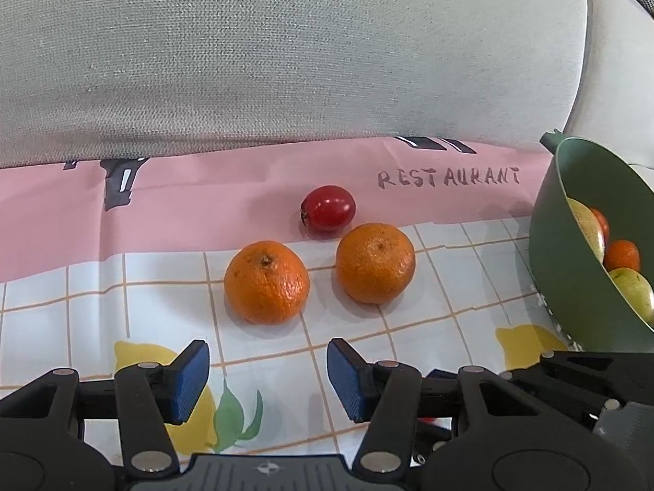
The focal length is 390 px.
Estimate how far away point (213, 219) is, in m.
0.246
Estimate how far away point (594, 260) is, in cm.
17.6
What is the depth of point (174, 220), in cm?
23.9
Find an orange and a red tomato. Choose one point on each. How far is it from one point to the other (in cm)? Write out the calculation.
Orange: pixel (266, 280), depth ~ 19.4 cm
Red tomato: pixel (327, 209), depth ~ 24.2 cm
Gap in the image plane ~ 5.6 cm
Depth gap = 24.2 - 19.4 = 4.8 cm
Total distance = sqrt(gap in the image plane**2 + depth gap**2) = sqrt(5.6**2 + 4.8**2) = 7.4 cm
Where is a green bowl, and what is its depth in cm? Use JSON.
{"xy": [592, 310], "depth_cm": 18.9}
